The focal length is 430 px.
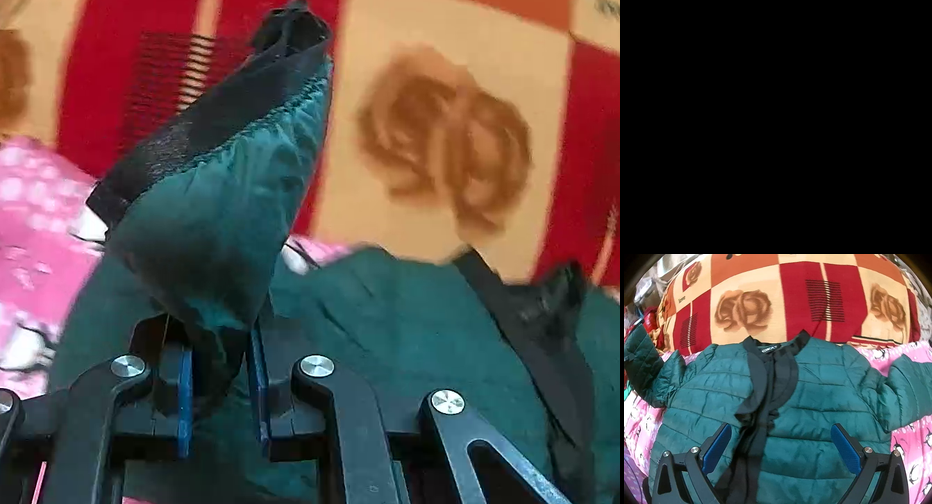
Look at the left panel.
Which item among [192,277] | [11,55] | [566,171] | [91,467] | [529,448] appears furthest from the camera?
[566,171]

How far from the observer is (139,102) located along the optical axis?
1.204ft

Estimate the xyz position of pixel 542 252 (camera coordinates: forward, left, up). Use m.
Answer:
(0.447, -0.272, -0.011)

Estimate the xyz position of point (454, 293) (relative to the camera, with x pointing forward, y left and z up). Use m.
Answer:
(0.377, -0.132, -0.041)

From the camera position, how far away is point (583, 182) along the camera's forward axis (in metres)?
0.43

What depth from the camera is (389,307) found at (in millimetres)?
345

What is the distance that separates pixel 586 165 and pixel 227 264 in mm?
493

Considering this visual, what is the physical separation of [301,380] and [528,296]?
0.40m

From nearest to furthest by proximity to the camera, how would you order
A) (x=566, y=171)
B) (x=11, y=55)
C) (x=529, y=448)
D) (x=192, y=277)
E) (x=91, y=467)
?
(x=91, y=467) < (x=192, y=277) < (x=529, y=448) < (x=11, y=55) < (x=566, y=171)

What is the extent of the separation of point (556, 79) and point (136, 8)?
1.486 feet

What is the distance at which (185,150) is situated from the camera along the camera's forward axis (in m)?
0.08

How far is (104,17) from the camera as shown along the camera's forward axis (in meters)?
0.34

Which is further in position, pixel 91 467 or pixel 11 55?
pixel 11 55

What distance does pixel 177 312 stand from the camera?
0.287 feet

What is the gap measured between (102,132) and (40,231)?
12.0cm

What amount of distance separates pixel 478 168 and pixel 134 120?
1.140 ft

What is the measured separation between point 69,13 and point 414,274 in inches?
16.74

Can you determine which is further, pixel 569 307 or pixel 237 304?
pixel 569 307

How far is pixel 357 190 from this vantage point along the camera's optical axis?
0.41 meters

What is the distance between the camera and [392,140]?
396mm

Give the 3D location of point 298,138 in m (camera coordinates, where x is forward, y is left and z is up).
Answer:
(0.088, 0.002, 0.024)

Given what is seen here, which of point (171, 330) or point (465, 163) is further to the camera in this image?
point (465, 163)

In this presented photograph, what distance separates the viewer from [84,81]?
35.4 centimetres
